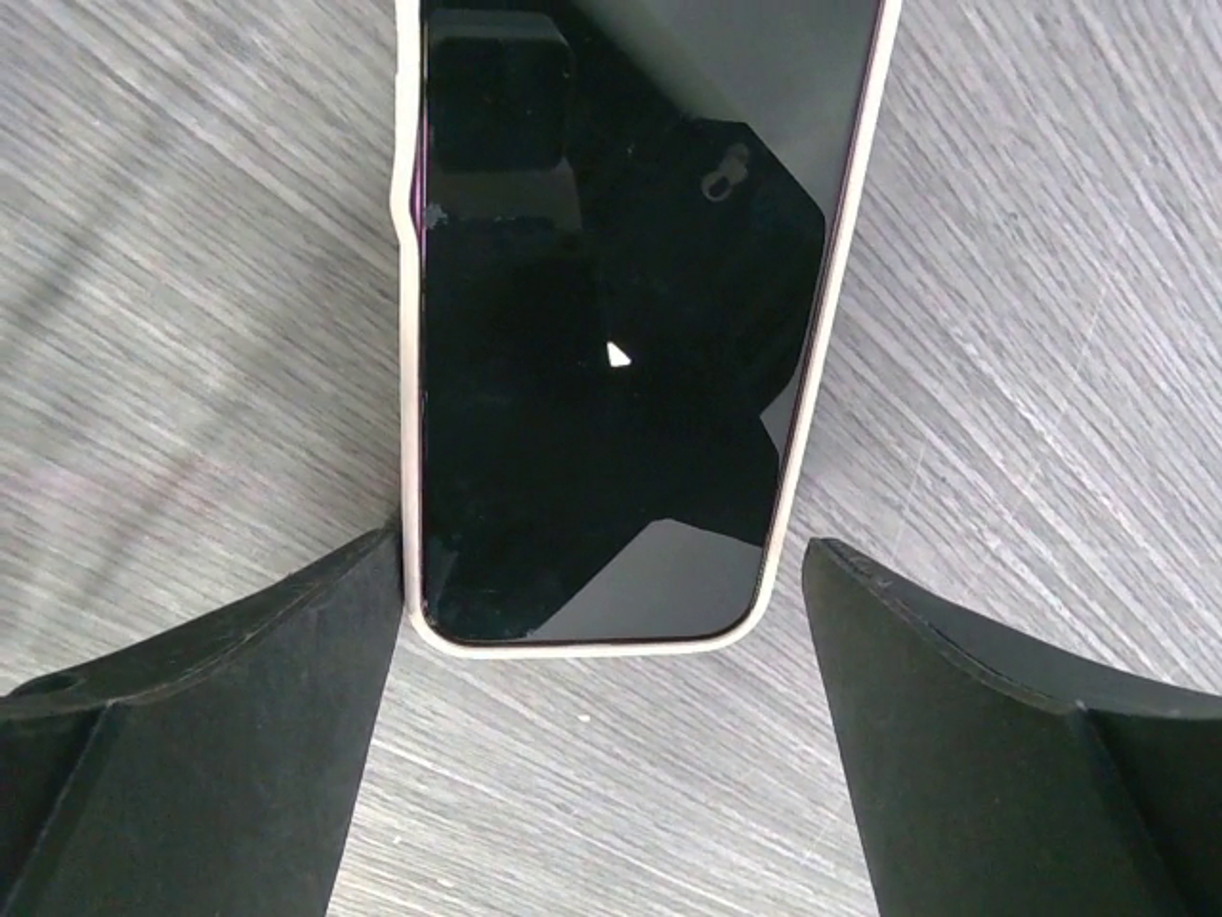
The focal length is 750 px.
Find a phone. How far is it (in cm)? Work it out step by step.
Position in the image: (611, 325)
Opposite edges: (400, 329), (831, 329)
Apparent size = 831 − 400 = 431 px
True size ≈ 7.7 cm
Distance from the camera = focal length × true size / apparent size = 750 × 7.7 / 431 = 13.4 cm
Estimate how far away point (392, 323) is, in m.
0.133
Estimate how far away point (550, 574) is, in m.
0.149
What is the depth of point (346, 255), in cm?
12.7
